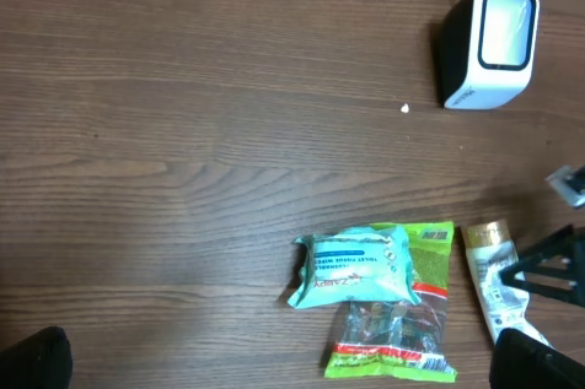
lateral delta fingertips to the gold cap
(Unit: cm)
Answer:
Right 23.3 cm.
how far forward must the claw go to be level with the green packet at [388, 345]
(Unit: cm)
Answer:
About 23.3 cm.
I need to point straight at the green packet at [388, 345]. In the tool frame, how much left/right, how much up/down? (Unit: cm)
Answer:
Right 11.6 cm, down 23.1 cm.
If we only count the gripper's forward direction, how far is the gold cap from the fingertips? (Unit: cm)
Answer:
About 31.4 cm.
